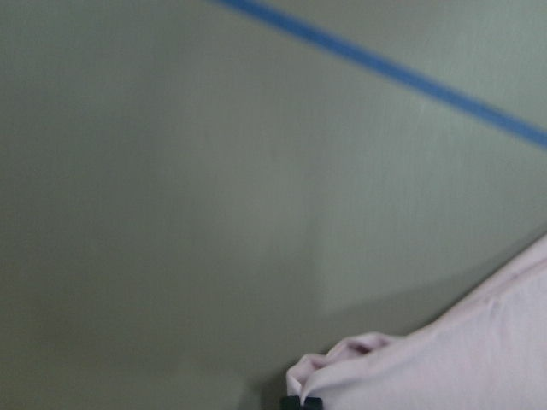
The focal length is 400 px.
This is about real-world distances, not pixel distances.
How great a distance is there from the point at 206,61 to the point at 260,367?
0.522ft

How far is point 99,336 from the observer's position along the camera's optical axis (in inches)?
7.14

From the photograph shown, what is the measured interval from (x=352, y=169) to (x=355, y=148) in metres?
0.01

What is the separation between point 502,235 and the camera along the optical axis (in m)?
0.21

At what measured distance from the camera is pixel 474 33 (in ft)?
0.78

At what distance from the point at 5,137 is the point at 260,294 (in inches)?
5.74

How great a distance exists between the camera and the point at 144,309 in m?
0.19

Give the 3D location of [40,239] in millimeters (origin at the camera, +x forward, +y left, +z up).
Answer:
(186, 110, -15)

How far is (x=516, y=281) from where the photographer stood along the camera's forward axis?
21.0cm

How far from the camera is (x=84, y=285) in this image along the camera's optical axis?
0.606 feet

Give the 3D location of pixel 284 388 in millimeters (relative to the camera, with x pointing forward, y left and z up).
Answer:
(187, -5, -85)

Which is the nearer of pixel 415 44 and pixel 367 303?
pixel 367 303

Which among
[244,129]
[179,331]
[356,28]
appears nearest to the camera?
[179,331]

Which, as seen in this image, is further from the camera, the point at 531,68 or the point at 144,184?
the point at 531,68

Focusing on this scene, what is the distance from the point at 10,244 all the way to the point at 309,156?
0.15 meters

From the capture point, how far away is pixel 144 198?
19.6 cm

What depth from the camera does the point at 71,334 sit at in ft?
0.59

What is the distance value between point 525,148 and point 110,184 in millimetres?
227

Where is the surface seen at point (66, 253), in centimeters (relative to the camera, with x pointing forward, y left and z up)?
(18.7, 9.8, -2.2)

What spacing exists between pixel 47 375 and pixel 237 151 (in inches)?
5.31

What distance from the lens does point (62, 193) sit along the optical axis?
192 mm

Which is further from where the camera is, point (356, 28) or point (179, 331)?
point (356, 28)

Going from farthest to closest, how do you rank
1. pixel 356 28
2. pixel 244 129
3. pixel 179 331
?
pixel 356 28
pixel 244 129
pixel 179 331
